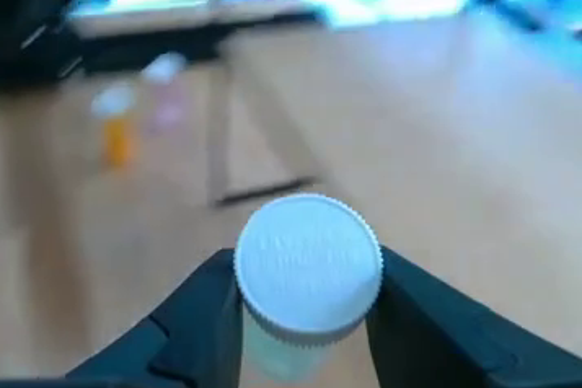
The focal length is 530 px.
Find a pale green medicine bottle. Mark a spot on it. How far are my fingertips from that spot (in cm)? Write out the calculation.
Where the fingertips would meet: at (310, 268), depth ≈ 10.9 cm
Pale green medicine bottle: at (300, 312), depth ≈ 8.6 cm
Forward = object depth - fingertip depth = 8.6 - 10.9 = -2.3 cm
Right of the fingertips ≈ -0.4 cm
Down from the fingertips ≈ 0.3 cm
Straight-line distance = sqrt(forward^2 + right^2 + down^2) = sqrt((-2.3)^2 + (-0.4)^2 + 0.3^2) = 2.4 cm
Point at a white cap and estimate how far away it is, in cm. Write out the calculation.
Position in the image: (308, 264)
Opposite edges: (245, 228), (369, 306)
Size in pixels = sqrt((369 - 245)^2 + (306 - 228)^2) = 146 px
Physical size ≈ 2.5 cm
Depth = focal length * physical size / size in pixels = 530 * 2.5 / 146 = 9.1 cm
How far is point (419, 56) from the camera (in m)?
0.333
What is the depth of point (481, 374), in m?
0.059
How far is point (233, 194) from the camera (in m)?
0.447
